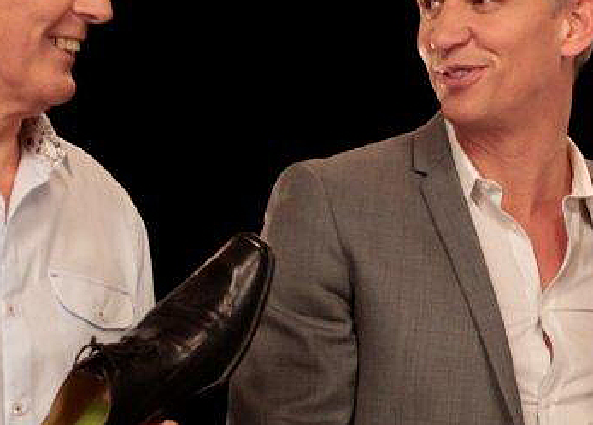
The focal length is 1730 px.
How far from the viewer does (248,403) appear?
2.65 m

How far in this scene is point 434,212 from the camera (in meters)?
2.72

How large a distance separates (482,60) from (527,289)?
37 centimetres

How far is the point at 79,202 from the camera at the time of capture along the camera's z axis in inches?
102

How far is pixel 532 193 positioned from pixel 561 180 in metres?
0.08

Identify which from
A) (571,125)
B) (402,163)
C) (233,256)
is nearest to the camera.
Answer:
(233,256)

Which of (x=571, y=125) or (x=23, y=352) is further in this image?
(x=571, y=125)

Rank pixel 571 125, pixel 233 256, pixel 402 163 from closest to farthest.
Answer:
pixel 233 256 → pixel 402 163 → pixel 571 125

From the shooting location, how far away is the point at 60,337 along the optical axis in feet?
7.96

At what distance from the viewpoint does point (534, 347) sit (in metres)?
2.70

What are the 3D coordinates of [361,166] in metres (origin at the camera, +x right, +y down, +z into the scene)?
(0.10, -0.07, 2.76)

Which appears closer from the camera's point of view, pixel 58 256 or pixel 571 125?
pixel 58 256

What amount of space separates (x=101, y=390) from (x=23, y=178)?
405 millimetres

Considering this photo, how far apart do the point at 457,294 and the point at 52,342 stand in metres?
0.64

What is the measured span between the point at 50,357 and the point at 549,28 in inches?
39.7

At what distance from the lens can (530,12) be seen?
9.22ft

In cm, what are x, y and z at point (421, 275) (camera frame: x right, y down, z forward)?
(19, 10, 266)

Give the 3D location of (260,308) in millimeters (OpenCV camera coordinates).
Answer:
(-49, 131, 2368)

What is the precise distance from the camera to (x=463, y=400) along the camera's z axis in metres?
2.61

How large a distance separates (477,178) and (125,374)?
804 millimetres

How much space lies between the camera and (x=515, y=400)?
2.60 meters

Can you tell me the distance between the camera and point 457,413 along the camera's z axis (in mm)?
2615
